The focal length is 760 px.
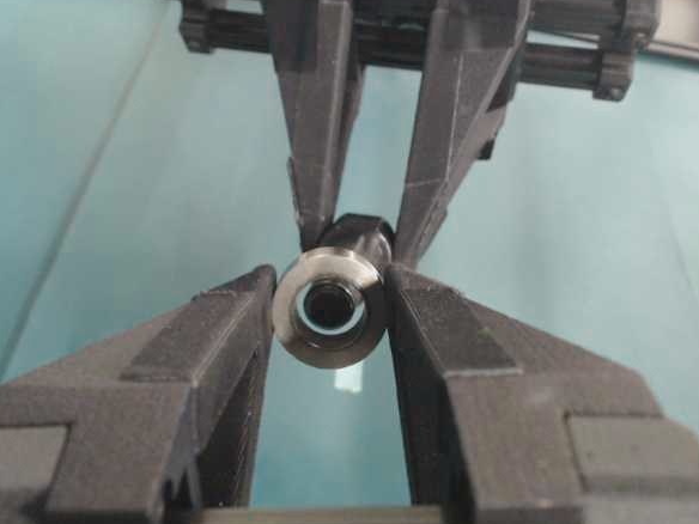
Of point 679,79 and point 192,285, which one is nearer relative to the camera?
point 192,285

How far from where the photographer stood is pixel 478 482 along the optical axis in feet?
0.218

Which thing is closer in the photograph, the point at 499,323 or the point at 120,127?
the point at 499,323

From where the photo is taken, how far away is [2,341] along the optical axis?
23.6 cm

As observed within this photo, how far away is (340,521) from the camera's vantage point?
0.069m

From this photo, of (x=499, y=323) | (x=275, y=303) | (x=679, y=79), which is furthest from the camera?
(x=679, y=79)

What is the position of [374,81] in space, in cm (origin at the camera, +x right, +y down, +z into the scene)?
(1.2, -8.8, 37.1)

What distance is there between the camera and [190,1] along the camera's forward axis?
0.635 feet

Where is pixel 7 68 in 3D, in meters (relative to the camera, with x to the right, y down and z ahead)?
(-0.151, -0.086, 0.334)

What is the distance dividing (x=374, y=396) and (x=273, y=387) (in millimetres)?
32

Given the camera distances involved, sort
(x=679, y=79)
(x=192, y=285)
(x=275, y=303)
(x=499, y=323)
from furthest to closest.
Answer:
(x=679, y=79)
(x=192, y=285)
(x=275, y=303)
(x=499, y=323)

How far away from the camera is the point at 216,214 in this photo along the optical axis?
0.950ft

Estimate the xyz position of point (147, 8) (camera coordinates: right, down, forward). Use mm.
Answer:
(-103, -129, 384)

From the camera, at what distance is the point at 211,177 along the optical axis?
304 mm

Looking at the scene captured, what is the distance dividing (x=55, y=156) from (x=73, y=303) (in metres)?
0.077

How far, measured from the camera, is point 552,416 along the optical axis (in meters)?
0.074

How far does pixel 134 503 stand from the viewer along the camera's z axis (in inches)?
2.58

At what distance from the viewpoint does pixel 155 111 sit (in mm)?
327

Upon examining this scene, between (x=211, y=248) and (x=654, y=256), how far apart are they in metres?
0.179

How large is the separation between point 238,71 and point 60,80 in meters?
0.080

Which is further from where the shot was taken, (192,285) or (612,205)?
(612,205)

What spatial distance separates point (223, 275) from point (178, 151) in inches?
2.78

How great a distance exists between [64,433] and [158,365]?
16 mm
